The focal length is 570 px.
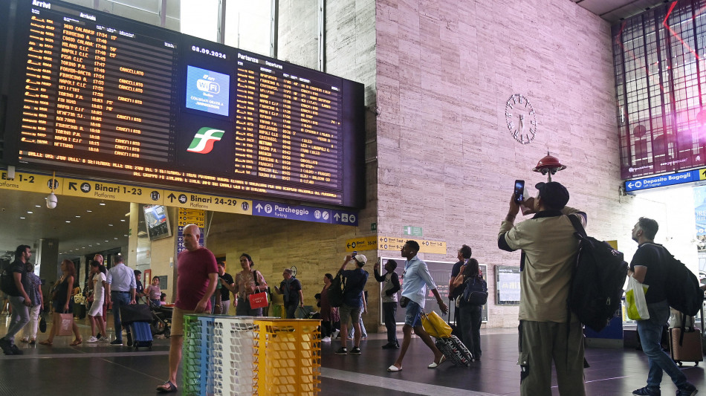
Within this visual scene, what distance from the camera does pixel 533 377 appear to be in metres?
3.28

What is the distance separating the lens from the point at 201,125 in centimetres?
1199

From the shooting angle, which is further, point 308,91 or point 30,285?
point 308,91

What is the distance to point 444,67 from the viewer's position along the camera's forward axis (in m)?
16.6

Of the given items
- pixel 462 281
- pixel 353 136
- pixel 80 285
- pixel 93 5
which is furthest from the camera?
pixel 80 285

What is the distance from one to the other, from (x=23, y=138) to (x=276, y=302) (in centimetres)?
873

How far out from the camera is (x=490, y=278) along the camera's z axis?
16750 millimetres

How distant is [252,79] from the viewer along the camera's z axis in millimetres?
12891

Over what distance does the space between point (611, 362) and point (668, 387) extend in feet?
7.90

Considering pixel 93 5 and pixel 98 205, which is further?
pixel 98 205

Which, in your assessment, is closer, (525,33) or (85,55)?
(85,55)

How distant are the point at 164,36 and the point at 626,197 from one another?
18.0 m

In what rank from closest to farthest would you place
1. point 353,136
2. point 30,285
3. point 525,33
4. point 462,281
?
point 462,281 < point 30,285 < point 353,136 < point 525,33

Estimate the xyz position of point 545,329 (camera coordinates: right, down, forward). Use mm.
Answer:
(1115, 764, 3287)

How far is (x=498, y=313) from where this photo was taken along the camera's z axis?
16.8 m

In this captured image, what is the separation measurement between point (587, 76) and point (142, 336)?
61.0 ft

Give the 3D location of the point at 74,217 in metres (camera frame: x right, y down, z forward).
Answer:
(-11.36, 0.79, 23.11)

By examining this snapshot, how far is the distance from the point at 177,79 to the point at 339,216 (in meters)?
5.21

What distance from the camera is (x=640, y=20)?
22.1 metres

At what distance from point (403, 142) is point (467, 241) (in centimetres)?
353

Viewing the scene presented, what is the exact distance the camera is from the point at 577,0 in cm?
2153

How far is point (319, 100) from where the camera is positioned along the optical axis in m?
14.0

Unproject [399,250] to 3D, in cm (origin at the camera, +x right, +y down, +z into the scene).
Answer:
(121, 137, 1471)
